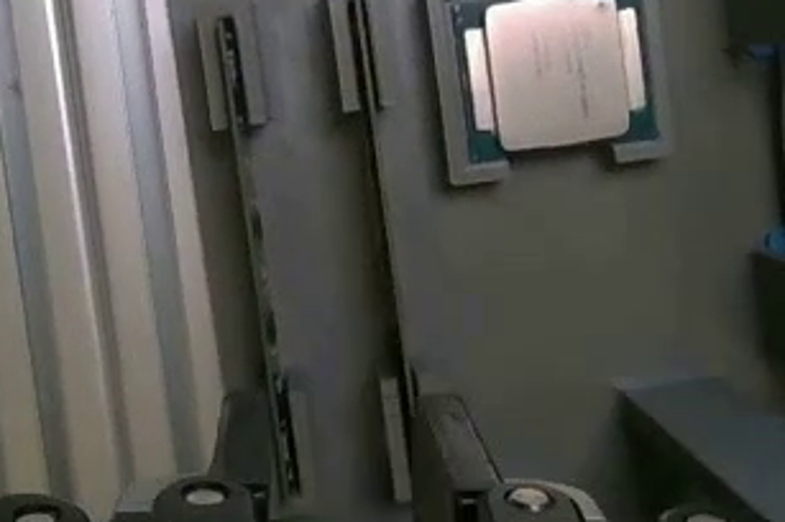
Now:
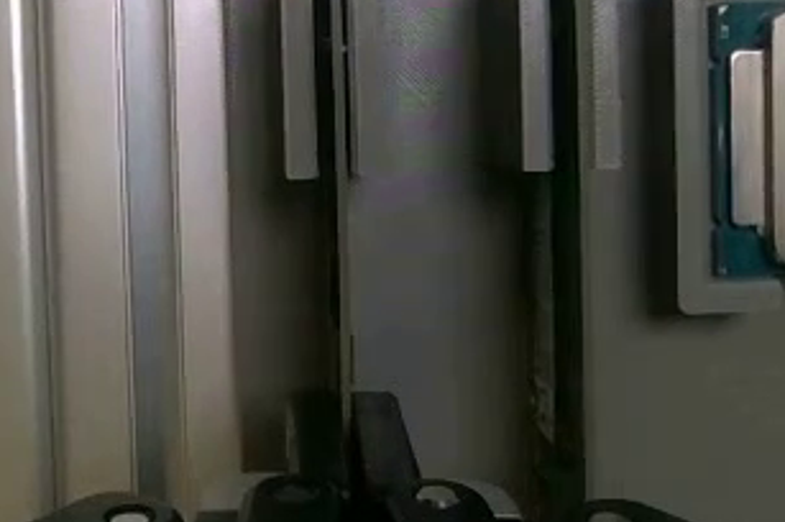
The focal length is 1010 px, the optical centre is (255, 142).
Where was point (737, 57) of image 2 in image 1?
[468, 34]
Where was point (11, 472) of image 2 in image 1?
[79, 322]
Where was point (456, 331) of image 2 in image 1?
[331, 209]
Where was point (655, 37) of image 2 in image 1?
[426, 26]
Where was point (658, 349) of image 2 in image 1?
[452, 209]
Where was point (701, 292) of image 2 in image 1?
[463, 172]
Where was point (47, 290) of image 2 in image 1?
[89, 212]
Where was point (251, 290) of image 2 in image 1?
[209, 198]
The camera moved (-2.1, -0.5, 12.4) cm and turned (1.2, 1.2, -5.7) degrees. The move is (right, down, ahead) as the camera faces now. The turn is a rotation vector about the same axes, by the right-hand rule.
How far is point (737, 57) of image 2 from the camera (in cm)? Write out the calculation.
Match in image 1: (468, 34)
Lens distortion: small
Corrected for the turn = (468, 34) rotated by (-1.2, -1.2, 5.7) degrees = (454, 76)
Disparity in x = 454 - 737 = -283 px
Pixels from centre = 454 - 255 = 199 px
Depth = (focal length * move right - pixels from centre * move ahead) / disparity = (1010 * (-2.1) - 199 * 12.4) / (-283) = (-2121 - 2467.6) / (-283) = -4588.6 / (-283) = 16.2 cm
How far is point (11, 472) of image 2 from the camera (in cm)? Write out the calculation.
Match in image 1: (79, 322)
Lens distortion: small
Corrected for the turn = (79, 322) rotated by (-1.2, -1.2, 5.7) degrees = (38, 325)
Disparity in y = 325 - 472 = -147 px
Pixels from centre = 325 - 142 = 183 px
Depth = (focal length * move down - pixels from centre * move ahead) / disparity = (1010 * (-0.5) - 183 * 12.4) / (-147) = (-505 - 2269.2) / (-147) = -2774.2 / (-147) = 18.9 cm
